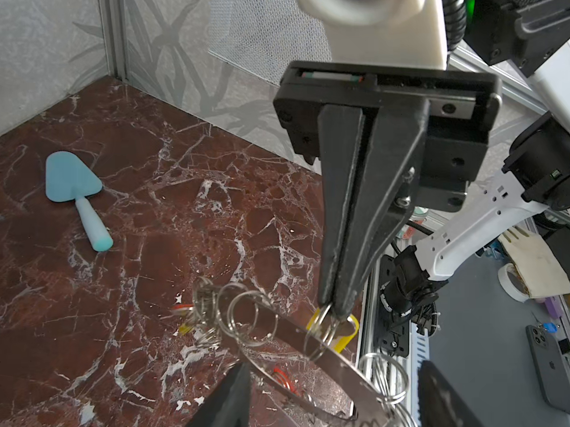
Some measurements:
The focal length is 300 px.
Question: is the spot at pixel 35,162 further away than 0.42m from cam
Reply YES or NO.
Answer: YES.

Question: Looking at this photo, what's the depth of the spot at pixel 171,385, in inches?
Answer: 17.4in.

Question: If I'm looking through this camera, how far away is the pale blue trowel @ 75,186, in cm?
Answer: 57.1cm.

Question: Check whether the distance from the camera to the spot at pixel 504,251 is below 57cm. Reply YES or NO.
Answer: NO.

